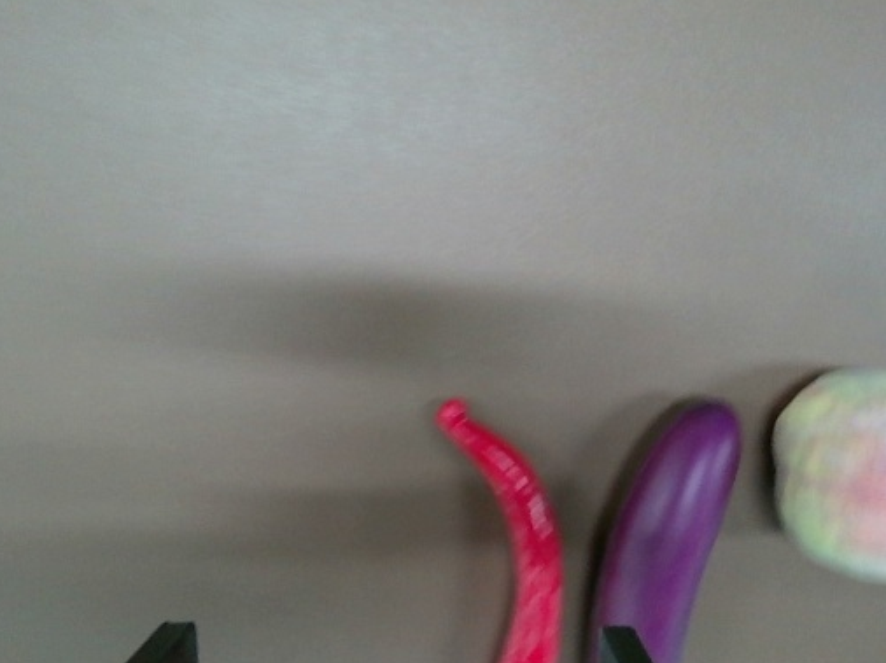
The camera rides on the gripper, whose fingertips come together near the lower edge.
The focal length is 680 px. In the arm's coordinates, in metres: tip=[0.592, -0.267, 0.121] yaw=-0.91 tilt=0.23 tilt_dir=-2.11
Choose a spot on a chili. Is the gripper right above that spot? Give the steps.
Chili: at (534, 590)
Spot straight below the gripper: (393, 451)
Gap right in the image ≈ 0.056 m
Gap up in the image ≈ -0.056 m
Image right, in the arm's axes = (cos(yaw), sin(yaw)) = (cos(-0.91), sin(-0.91)) = (0.614, -0.790)
Image up, in the arm's axes = (-sin(yaw), cos(yaw)) = (0.790, 0.614)
Move = gap right * image right + gap up * image up = 0.056 * (0.614, -0.790) + (-0.056) * (0.790, 0.614) = (-0.010, -0.079) m
Goal = tip + move = (0.592, -0.267) + (-0.010, -0.079) = (0.582, -0.346) m
Distance to move = sqrt((-0.010)^2 + (-0.079)^2) = 0.080 m
Lined up (within 0.02 m)? 0.080 >= 0.02, so no
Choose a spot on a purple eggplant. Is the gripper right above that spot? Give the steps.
Purple eggplant: at (666, 543)
Spot straight below the gripper: (393, 451)
Gap right in the image ≈ 0.104 m
Gap up in the image ≈ -0.030 m
Image right, in the arm's axes = (cos(yaw), sin(yaw)) = (cos(-0.91), sin(-0.91)) = (0.614, -0.790)
Image up, in the arm's axes = (-sin(yaw), cos(yaw)) = (0.790, 0.614)
Move = gap right * image right + gap up * image up = 0.104 * (0.614, -0.790) + (-0.030) * (0.790, 0.614) = (0.040, -0.101) m
Goal = tip + move = (0.592, -0.267) + (0.040, -0.101) = (0.632, -0.368) m
Distance to move = sqrt(0.040^2 + (-0.101)^2) = 0.109 m
Lined up (within 0.02 m)? 0.109 >= 0.02, so no
